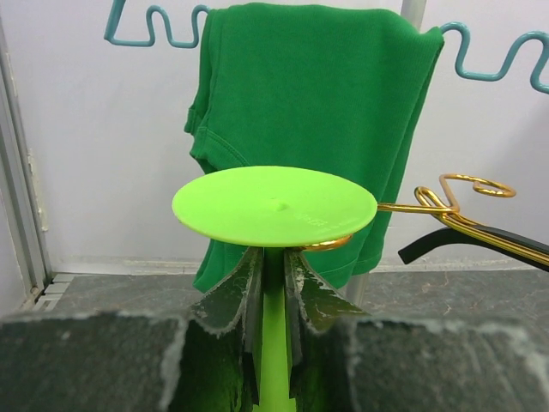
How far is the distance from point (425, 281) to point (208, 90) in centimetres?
53.9

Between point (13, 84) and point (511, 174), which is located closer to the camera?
point (13, 84)

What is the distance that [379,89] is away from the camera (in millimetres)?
231

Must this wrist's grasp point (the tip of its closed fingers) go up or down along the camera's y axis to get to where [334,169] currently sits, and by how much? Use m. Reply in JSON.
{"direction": "up", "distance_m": 0.046}

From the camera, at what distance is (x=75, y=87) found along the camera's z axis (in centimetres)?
47.1

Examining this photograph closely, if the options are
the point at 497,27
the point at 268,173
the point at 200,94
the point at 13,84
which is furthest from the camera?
the point at 497,27

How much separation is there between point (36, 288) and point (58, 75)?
344 millimetres

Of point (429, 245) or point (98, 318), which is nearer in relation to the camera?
point (98, 318)

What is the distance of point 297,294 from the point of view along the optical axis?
8.9cm

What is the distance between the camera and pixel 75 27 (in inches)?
17.45

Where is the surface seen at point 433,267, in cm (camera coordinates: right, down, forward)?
(30.6, 12.3, 66.3)

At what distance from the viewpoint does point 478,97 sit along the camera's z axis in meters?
0.55

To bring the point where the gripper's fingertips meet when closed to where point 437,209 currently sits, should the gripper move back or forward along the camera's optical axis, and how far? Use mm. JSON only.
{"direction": "forward", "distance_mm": 43}

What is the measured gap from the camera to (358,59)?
231mm

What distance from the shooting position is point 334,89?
241mm

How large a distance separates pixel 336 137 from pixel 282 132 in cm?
4.2

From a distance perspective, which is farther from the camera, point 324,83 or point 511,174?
point 511,174

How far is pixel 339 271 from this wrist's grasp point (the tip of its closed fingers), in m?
0.15

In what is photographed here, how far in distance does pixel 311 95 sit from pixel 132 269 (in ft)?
1.55

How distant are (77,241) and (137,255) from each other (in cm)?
10.0

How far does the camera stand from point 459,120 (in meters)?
0.56

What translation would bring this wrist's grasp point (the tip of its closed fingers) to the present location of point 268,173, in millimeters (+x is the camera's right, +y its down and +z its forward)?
(-2, -32, -9)

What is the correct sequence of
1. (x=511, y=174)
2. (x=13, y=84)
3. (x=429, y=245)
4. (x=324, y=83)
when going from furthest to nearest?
(x=511, y=174) > (x=13, y=84) > (x=324, y=83) > (x=429, y=245)

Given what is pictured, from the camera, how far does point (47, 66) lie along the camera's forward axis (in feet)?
1.50

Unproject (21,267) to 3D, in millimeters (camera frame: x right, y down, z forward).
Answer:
(-418, 100, 534)

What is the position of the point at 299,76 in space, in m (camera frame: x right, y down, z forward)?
(0.015, -0.095, 0.247)

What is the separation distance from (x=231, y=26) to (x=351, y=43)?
93 mm
